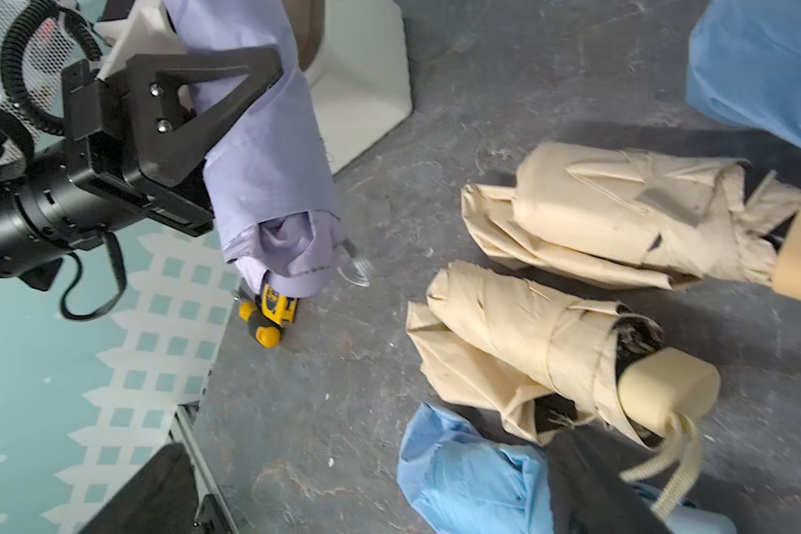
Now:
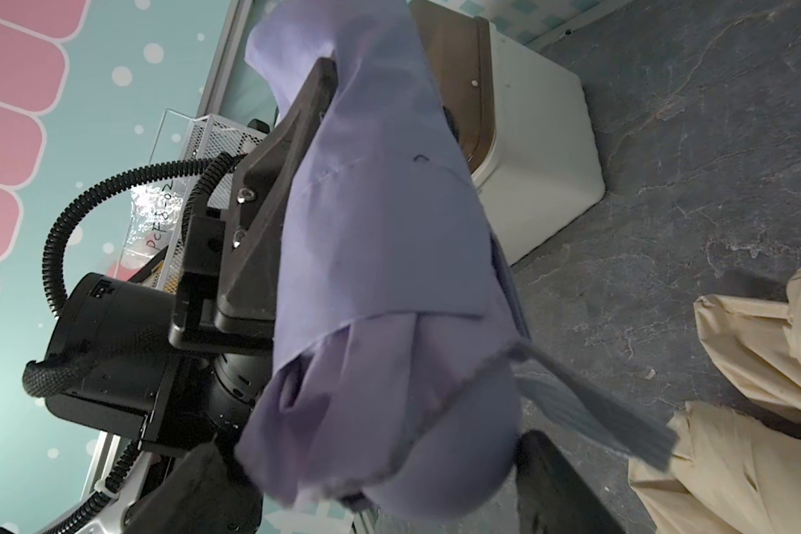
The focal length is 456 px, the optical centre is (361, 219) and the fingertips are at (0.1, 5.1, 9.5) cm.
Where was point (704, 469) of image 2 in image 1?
[454, 304]
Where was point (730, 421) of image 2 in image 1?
[473, 270]
